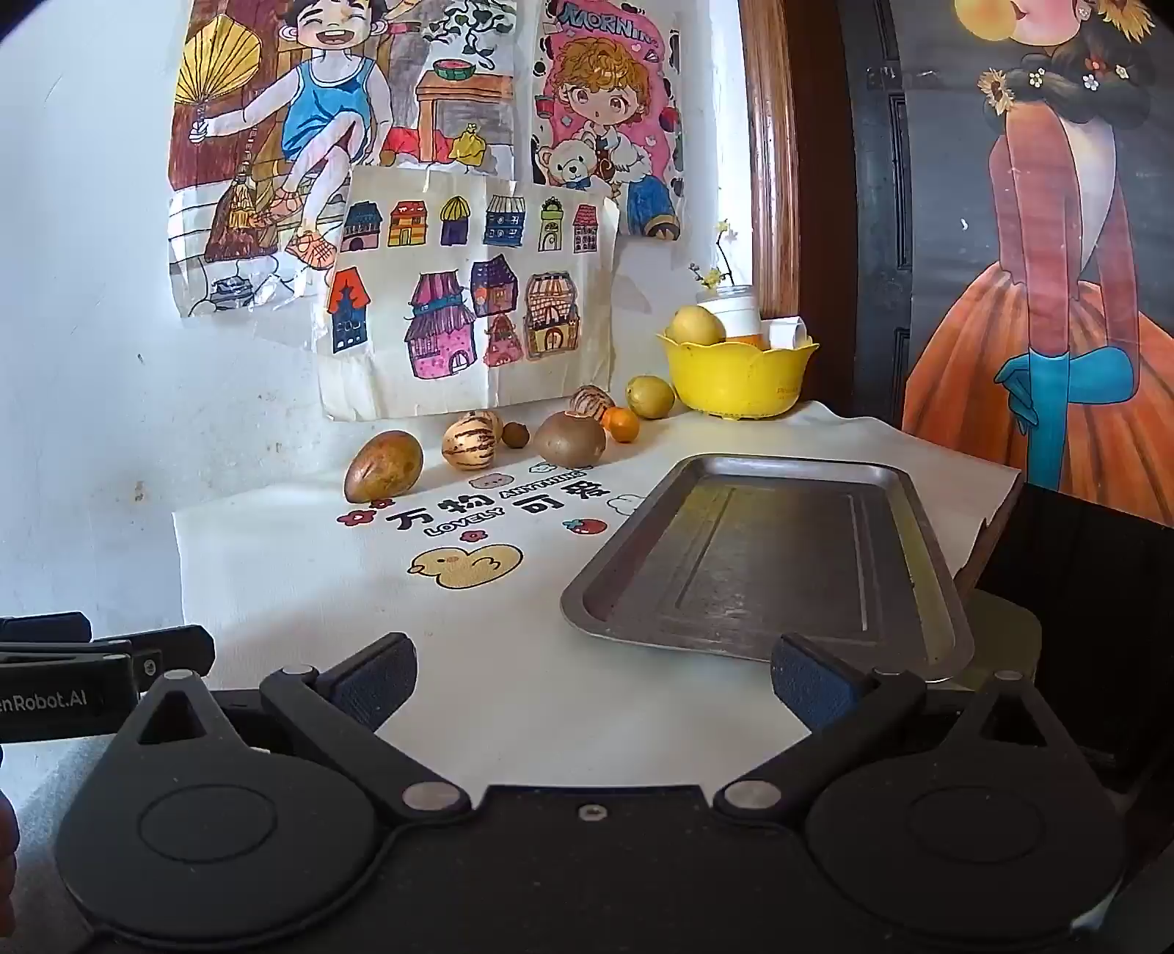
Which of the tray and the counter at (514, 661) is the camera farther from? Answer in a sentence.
The tray is the more distant one.
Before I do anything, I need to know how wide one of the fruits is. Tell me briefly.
Maybe 49 millimeters.
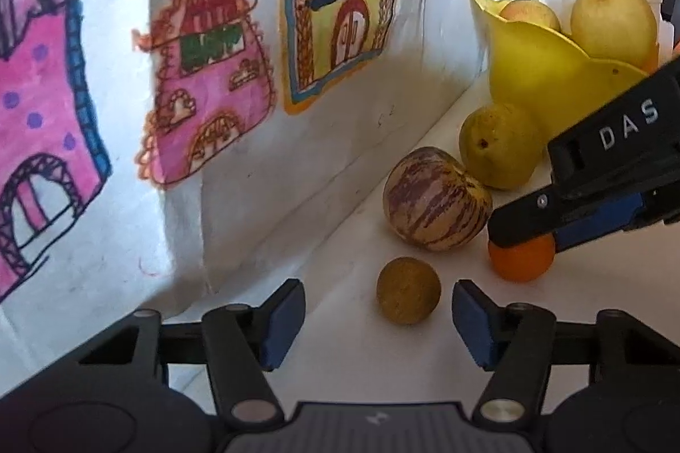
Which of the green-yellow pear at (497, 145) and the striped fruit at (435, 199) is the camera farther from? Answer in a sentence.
The green-yellow pear is the more distant one.
